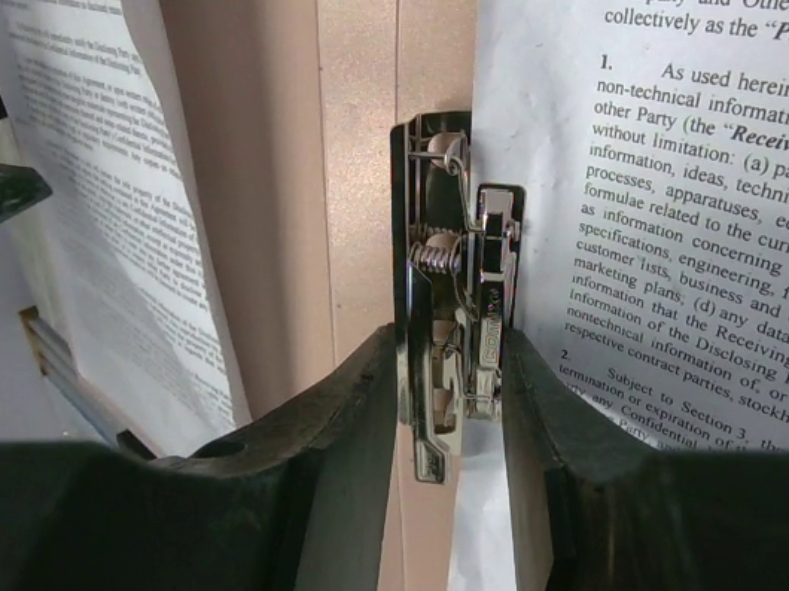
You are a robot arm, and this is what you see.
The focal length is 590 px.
Within 2 centimetres, is the end effector aimed at the clip? -> nope
